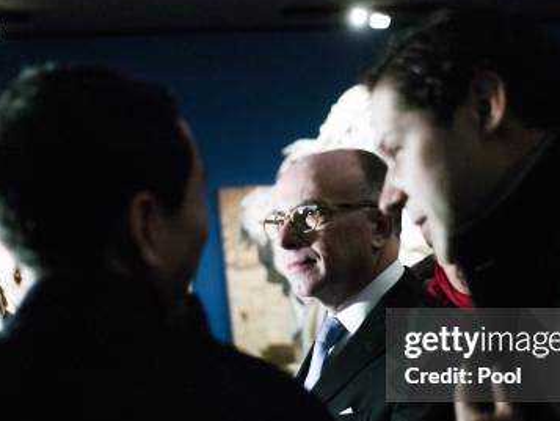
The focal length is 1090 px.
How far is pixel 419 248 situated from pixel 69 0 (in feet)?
9.02

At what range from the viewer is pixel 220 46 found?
5.88 m

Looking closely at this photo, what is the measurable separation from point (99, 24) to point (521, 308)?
458 cm

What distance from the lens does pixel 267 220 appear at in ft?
7.45

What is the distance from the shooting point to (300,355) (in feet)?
18.2

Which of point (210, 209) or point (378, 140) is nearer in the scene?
point (378, 140)

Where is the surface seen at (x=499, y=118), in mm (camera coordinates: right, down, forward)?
(277, -116, 1377)

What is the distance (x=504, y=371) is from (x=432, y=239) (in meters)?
0.21

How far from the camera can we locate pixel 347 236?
2.15 metres

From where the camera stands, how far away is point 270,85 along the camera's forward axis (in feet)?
19.3

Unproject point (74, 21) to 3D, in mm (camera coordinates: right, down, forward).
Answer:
(-1034, -951, 5560)

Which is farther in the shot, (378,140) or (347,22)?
(347,22)

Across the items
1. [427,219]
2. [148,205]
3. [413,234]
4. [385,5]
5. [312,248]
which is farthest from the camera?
[385,5]

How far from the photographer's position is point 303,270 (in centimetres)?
215

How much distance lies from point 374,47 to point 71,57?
5.27 ft

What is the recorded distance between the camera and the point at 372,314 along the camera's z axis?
197 cm

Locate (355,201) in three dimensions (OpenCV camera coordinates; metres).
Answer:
(0.15, -0.02, 2.18)

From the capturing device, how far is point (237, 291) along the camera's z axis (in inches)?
223

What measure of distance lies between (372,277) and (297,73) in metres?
3.86

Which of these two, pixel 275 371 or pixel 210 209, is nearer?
pixel 275 371

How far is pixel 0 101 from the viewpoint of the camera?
1.11 meters

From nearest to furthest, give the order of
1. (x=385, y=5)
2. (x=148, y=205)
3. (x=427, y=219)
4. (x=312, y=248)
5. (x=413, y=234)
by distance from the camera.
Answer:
(x=148, y=205) → (x=427, y=219) → (x=312, y=248) → (x=413, y=234) → (x=385, y=5)

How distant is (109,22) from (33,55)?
425mm
